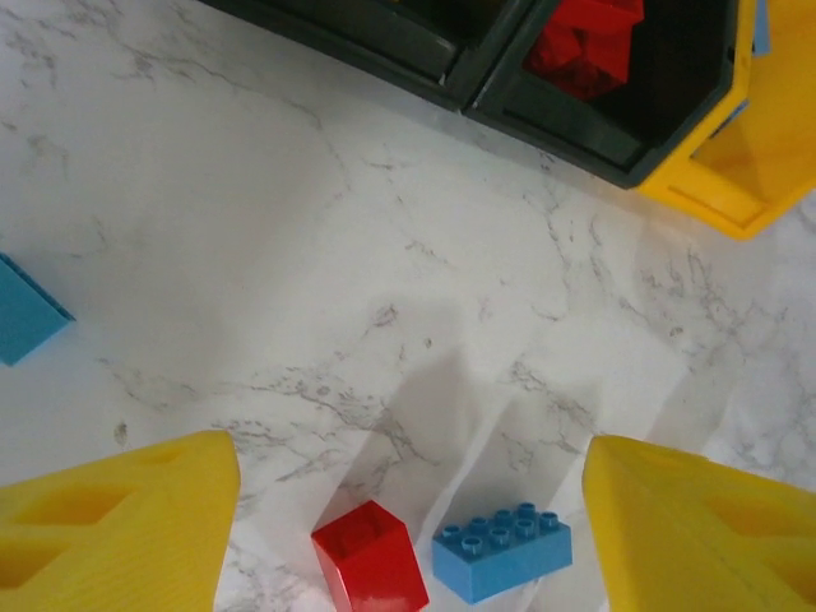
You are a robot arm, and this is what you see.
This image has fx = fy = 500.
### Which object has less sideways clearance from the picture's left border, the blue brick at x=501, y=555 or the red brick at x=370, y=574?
the red brick

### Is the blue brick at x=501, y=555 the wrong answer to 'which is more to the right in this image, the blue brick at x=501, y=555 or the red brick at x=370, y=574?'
no

